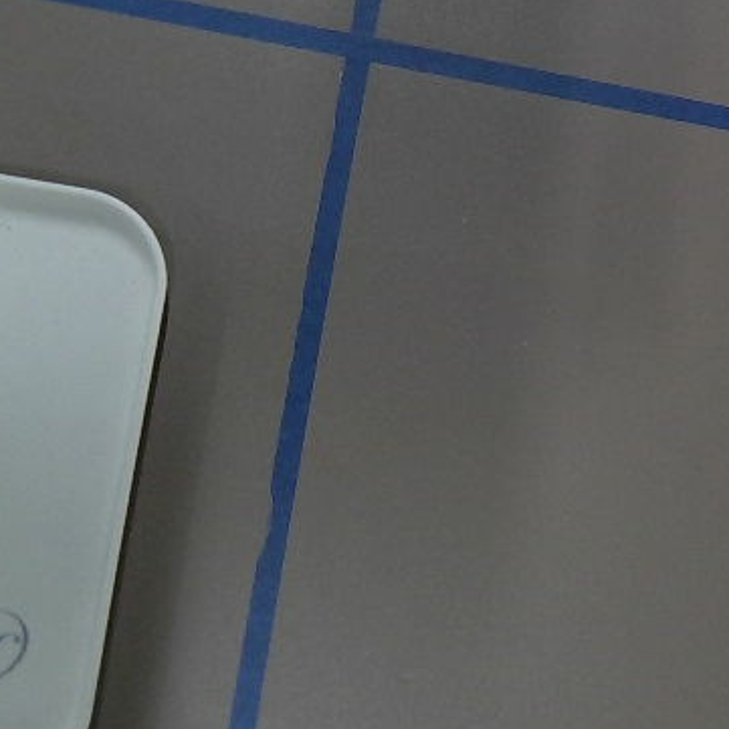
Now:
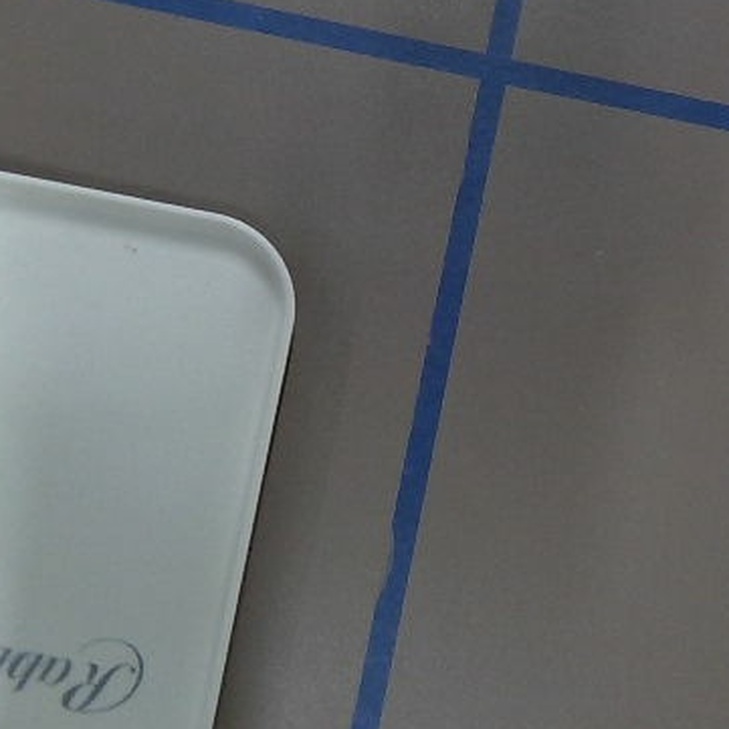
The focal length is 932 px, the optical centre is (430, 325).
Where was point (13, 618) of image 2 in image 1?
out of view
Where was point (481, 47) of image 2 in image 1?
[346, 27]
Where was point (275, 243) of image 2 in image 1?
[147, 217]
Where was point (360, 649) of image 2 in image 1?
[242, 610]
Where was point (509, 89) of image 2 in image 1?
[374, 67]
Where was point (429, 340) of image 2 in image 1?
[302, 309]
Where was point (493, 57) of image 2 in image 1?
[358, 36]
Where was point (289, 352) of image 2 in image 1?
[165, 324]
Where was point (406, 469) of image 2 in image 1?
[283, 434]
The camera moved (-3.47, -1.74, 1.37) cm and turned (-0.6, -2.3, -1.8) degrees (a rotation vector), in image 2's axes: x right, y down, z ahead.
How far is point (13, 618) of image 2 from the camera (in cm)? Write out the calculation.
Same point in image 1: out of view, so can't triangulate
Depth ≈ 33.8 cm
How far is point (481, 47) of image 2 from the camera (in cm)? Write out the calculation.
Same point in image 1: (346, 27)
Lens distortion: small
Corrected for the turn = (346, 27) rotated by (0.6, 2.3, 1.8) degrees = (393, 15)
Parallax in x = 393 - 481 = -88 px
Pixels from centre = 393 - 430 = -37 px
Depth = (focal length · move right - pixels from centre · move ahead) / parallax = (932 · (-3.47) - (-37) · 1.37) / (-88) = (-3234.04 - (-50.69)) / (-88) = -3183.35 / (-88) = 36.2 cm
